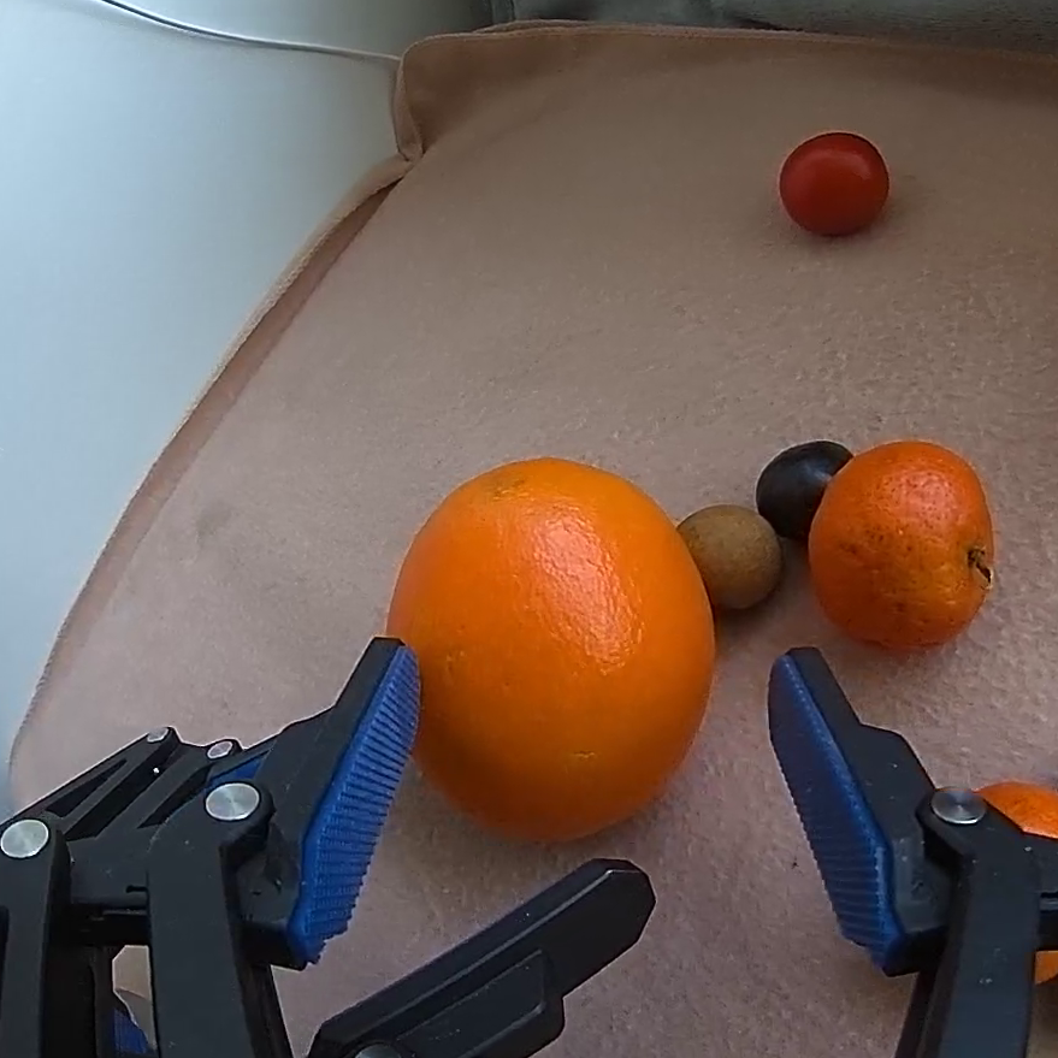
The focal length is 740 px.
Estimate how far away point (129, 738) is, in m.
0.225
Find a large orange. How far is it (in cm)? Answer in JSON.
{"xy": [551, 603], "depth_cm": 11.9}
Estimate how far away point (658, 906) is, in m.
0.133
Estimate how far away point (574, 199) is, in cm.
26.8
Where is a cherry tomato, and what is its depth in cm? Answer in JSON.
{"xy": [832, 179], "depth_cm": 19.2}
